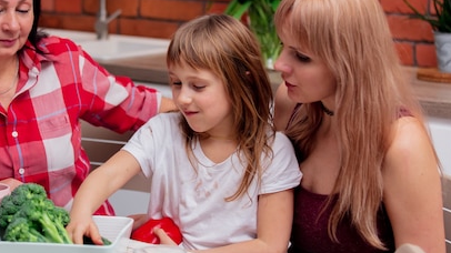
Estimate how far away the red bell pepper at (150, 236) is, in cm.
276.9
